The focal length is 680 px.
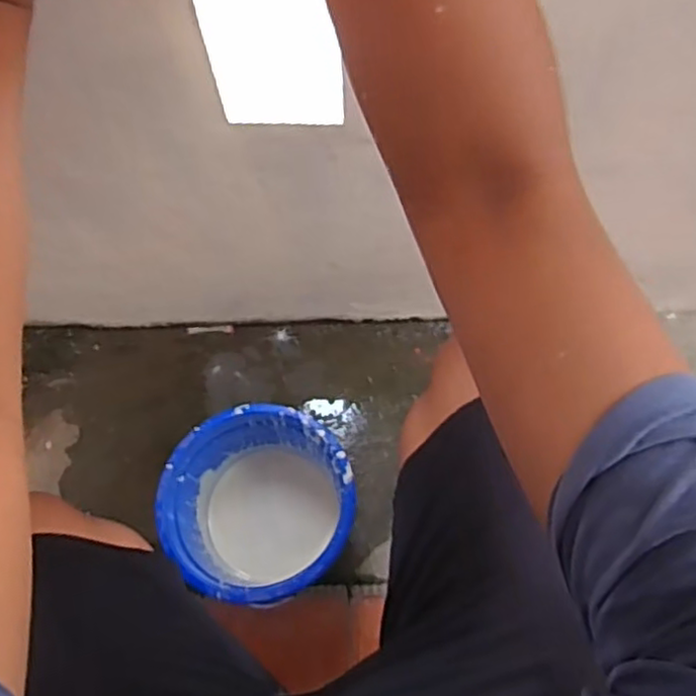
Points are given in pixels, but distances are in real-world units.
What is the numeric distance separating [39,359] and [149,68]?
0.647m

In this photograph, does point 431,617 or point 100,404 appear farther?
point 100,404

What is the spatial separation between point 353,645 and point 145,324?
550 millimetres

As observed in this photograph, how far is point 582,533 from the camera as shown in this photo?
244mm

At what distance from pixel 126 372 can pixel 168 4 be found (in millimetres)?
656

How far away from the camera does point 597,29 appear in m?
0.517

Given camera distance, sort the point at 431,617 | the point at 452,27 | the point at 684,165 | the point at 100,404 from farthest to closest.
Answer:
the point at 100,404 > the point at 684,165 > the point at 431,617 > the point at 452,27

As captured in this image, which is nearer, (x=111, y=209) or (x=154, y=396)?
(x=111, y=209)

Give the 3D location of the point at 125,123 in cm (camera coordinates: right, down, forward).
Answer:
(-19.4, -19.5, 59.6)

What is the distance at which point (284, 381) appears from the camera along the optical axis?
1.050m

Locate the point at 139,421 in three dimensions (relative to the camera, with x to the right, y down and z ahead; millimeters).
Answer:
(-311, 109, 1016)

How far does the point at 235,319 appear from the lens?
3.473ft

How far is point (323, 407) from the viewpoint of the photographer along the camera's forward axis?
3.382 feet

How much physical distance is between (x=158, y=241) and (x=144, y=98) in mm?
246

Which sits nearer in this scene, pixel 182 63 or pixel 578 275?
pixel 578 275

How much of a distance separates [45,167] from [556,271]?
532 millimetres

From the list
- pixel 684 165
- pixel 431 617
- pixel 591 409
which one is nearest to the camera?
pixel 591 409

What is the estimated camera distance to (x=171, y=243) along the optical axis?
0.798 metres

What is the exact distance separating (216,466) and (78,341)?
1.037 ft

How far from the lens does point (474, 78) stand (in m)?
0.286

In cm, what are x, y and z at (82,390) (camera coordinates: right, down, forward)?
(-39.7, 6.4, 102.1)

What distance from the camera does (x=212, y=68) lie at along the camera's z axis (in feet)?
1.754

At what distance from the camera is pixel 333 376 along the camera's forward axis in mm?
1050
